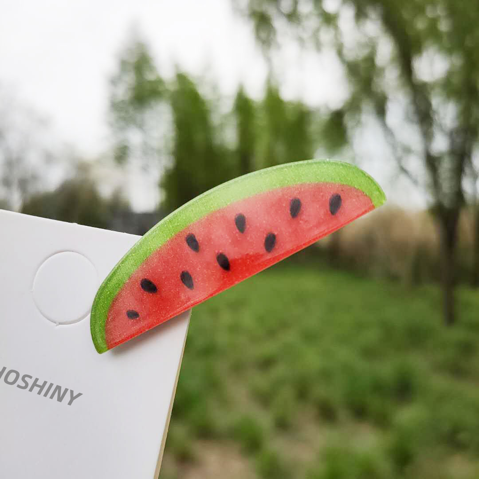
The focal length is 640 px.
Input: Guess the length of the watermelon hair clip. Give it in inches.
Output: 2.3
Input: How far is the watermelon hair clip from me, looking through this camera (inches)?
Output: 4.8
